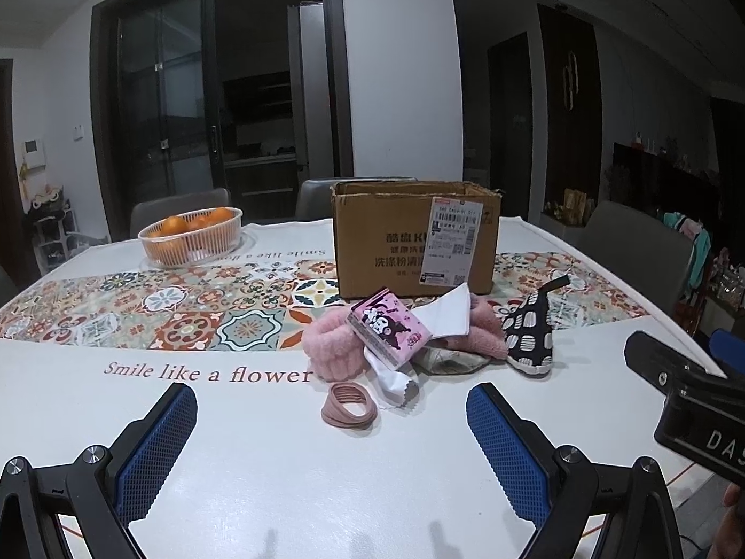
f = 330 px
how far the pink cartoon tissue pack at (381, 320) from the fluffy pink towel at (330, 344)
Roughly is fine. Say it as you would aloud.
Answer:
Five centimetres.
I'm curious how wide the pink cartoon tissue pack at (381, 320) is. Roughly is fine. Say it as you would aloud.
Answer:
Seven centimetres.
